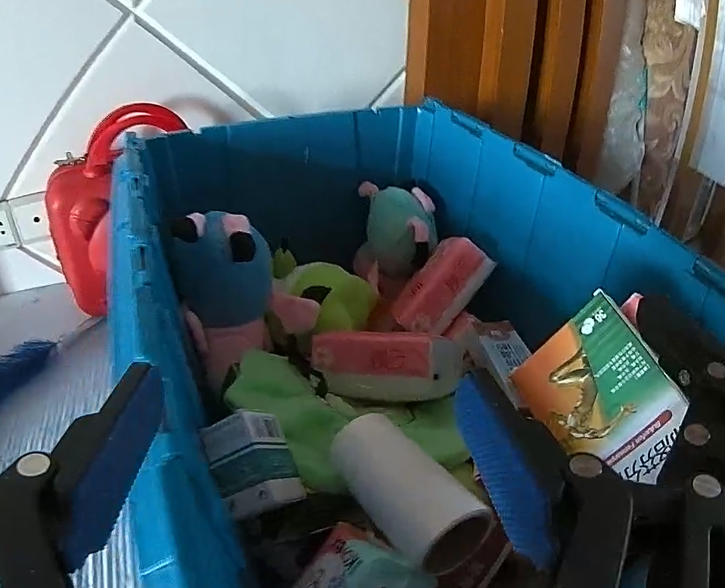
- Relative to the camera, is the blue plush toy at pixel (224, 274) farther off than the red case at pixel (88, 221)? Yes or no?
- No
